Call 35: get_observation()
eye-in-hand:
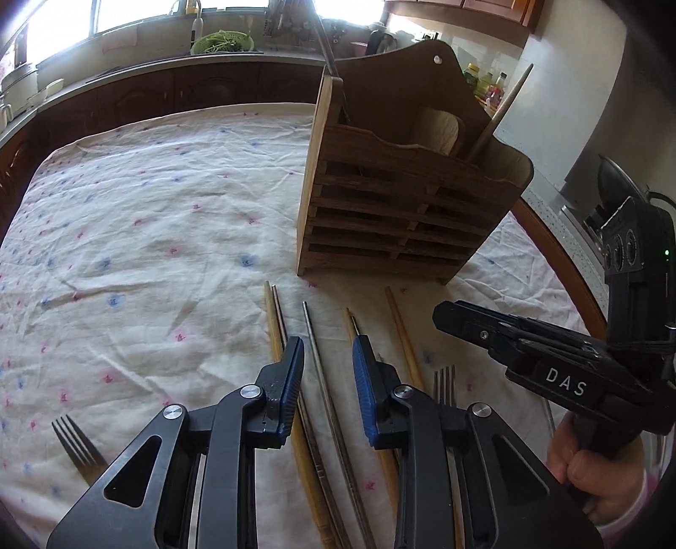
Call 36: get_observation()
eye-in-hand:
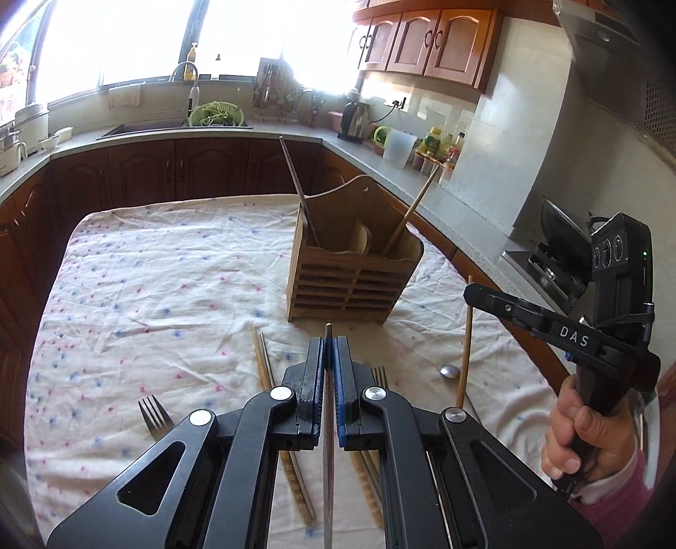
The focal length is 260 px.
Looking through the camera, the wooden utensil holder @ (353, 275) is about 12 in away.
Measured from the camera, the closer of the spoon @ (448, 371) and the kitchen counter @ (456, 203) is the spoon.
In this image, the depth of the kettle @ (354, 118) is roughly 48 in.
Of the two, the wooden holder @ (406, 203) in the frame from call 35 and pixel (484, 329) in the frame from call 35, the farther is the wooden holder @ (406, 203) in the frame from call 35.
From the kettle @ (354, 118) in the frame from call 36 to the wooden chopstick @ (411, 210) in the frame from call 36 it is 47 in.
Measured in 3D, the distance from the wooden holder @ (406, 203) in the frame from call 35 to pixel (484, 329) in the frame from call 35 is 3 in.
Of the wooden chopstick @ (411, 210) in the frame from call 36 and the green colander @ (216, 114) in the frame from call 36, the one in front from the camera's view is the wooden chopstick.
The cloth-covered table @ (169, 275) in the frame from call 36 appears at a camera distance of 14 in.
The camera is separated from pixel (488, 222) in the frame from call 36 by 31 in.
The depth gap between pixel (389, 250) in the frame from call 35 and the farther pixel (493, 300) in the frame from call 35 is 2 in.
